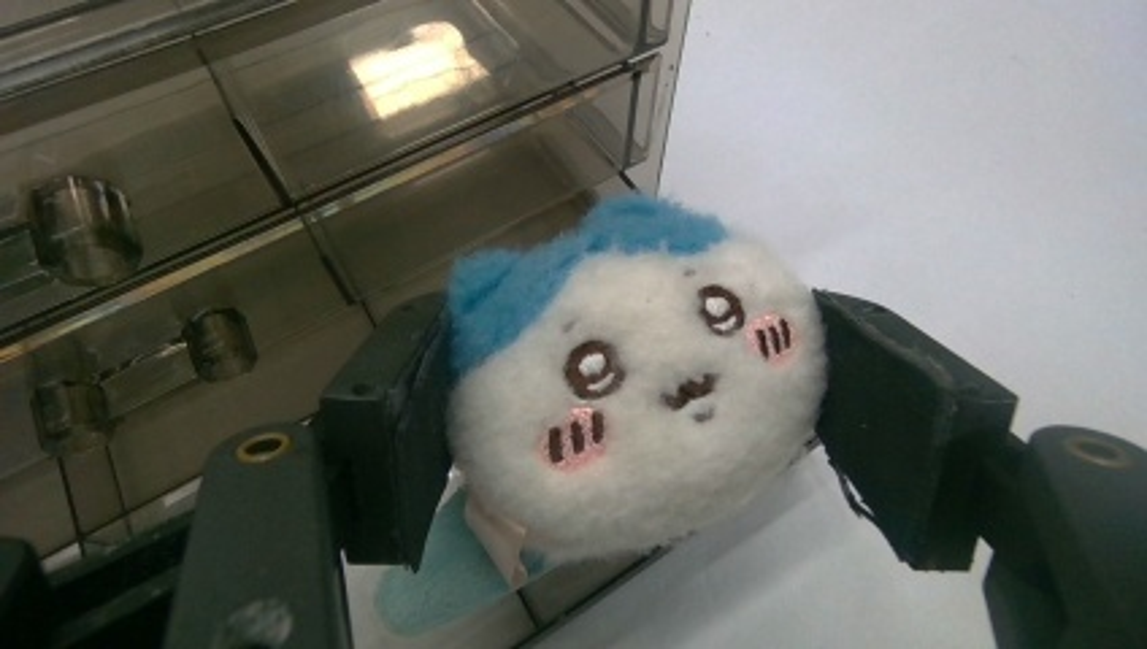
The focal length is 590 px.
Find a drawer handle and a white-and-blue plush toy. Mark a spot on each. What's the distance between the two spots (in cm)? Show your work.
Drawer handle: pixel (85, 236), depth ≈ 7.5 cm
White-and-blue plush toy: pixel (639, 342), depth ≈ 7.8 cm
Gap in the image plane ≈ 7.3 cm
Depth gap = 7.8 − 7.5 = 0.3 cm
Straight-line distance = √(gap in the image plane² + depth gap²) = √(7.3² + 0.3²) = 7.3 cm
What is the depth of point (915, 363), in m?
0.068
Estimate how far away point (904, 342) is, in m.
0.072
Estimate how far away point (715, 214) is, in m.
0.186
